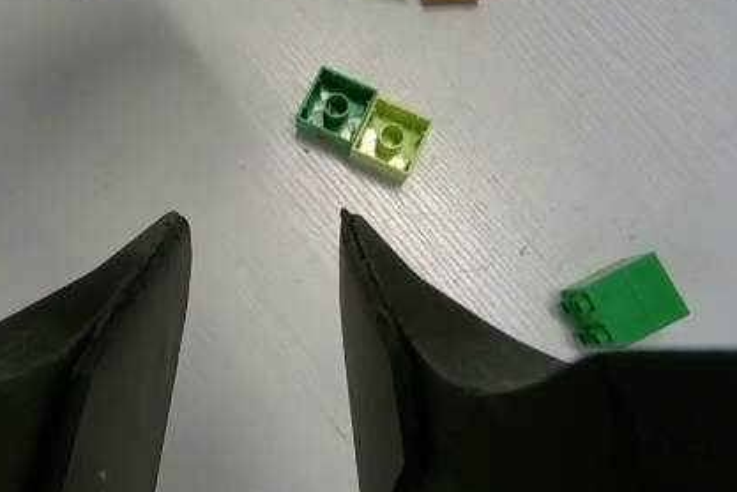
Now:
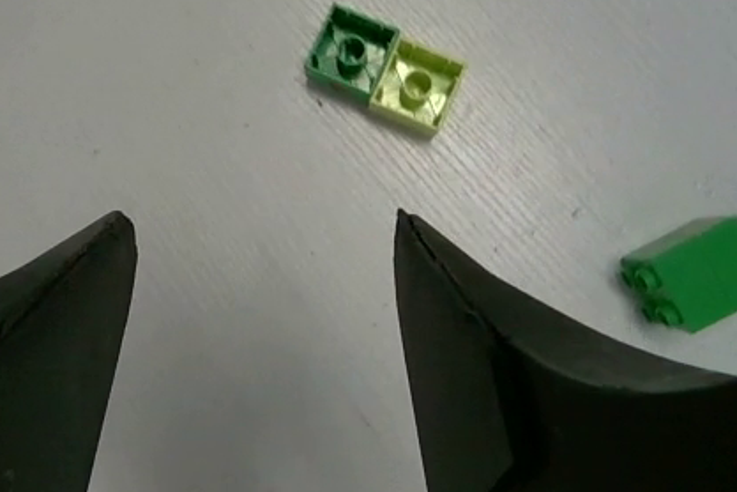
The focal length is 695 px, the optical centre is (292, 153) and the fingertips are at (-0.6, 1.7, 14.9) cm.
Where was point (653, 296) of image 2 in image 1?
[587, 320]
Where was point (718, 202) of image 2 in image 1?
[641, 244]
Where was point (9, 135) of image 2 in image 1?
[29, 168]
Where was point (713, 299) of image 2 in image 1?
[635, 322]
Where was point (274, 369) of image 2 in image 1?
[259, 383]
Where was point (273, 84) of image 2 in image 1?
[266, 133]
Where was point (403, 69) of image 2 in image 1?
[380, 124]
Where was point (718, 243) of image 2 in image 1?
[639, 275]
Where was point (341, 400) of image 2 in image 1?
[318, 412]
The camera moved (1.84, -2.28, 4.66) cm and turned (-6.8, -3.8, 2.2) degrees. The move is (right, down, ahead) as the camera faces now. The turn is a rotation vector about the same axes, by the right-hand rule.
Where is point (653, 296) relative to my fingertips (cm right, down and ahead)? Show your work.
In image 1: (587, 320)
Lens distortion: small
Corrected for the turn = (587, 320) rotated by (6.8, 3.8, -2.2) degrees = (641, 226)
Shift in y = 226 − 296 = -70 px
Pixels from centre = 226 − 153 = 73 px
Depth = (focal length × move down − pixels from centre × move ahead) ÷ shift = (695 × (-2.28) − 73 × 4.66) ÷ (-70) = (-1584.6 − 340.18) ÷ (-70) = -1924.78 ÷ (-70) = 27.5 cm
Right of the camera ≈ 14.5 cm
Down from the camera ≈ 5.7 cm
From the fingertips = (right, down, depth) − fingertips = (14.5, 5.7, 27.5) − (-0.6, 1.7, 14.9) = (15.1, 4.0, 12.6) cm
Between the fingers? no
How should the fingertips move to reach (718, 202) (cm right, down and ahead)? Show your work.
In image 1: (641, 244)
Lens distortion: small
Corrected for the turn = (641, 244) rotated by (6.8, 3.8, -2.2) degrees = (700, 148)
Shift in y = 148 − 202 = -54 px
Pixels from centre = 148 − 153 = -5 px
Depth = (focal length × move down − pixels from centre × move ahead) ÷ shift = (695 × (-2.28) − (-5) × 4.66) ÷ (-54) = (-1584.6 − (-23.3)) ÷ (-54) = -1561.3 ÷ (-54) = 28.9 cm
Right of the camera ≈ 18.0 cm
Down from the camera ≈ 2.1 cm
From the fingertips = (right, down, depth) − fingertips = (18.0, 2.1, 28.9) − (-0.6, 1.7, 14.9) = (18.6, 0.4, 14.0) cm
Between the fingers? no
